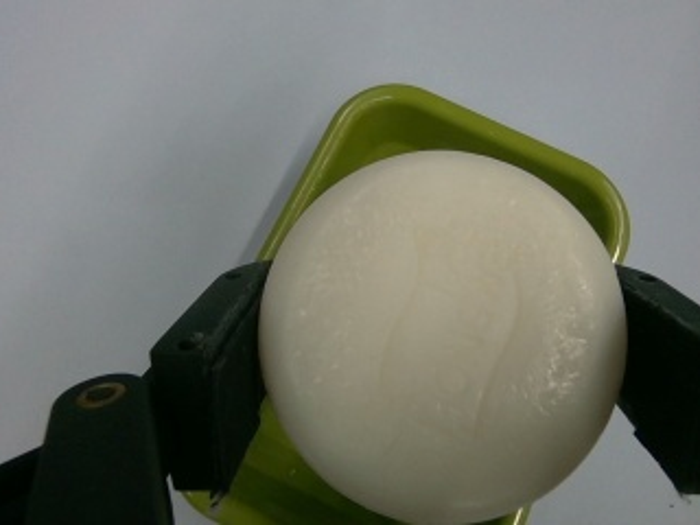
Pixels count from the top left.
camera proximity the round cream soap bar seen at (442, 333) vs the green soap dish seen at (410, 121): the round cream soap bar
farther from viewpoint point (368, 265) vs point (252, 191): point (252, 191)
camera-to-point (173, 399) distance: 7 centimetres
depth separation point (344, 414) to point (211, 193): 10 centimetres
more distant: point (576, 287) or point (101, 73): point (101, 73)
